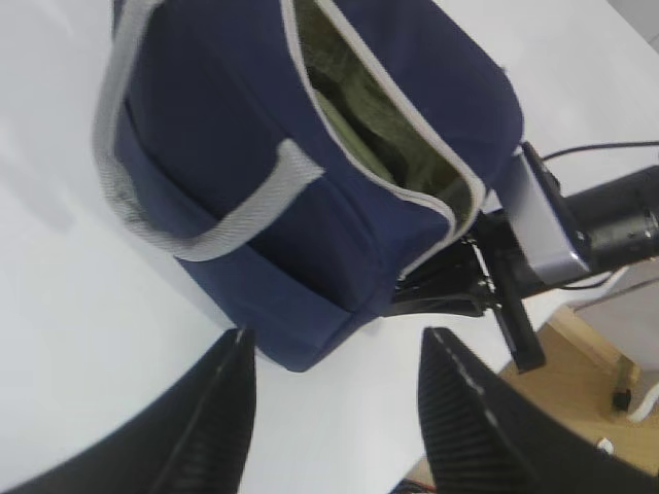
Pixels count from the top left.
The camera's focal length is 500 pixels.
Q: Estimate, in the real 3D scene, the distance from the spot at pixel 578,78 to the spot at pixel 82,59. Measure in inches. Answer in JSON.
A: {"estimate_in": 21.9}
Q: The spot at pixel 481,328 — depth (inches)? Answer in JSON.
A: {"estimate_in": 17.4}
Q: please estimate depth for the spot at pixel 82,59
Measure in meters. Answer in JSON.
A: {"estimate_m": 0.431}
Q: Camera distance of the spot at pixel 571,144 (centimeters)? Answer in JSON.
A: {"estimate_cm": 57.8}
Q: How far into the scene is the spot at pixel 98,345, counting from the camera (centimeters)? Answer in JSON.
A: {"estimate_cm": 34.5}
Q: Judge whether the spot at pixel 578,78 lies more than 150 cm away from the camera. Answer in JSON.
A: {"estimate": false}
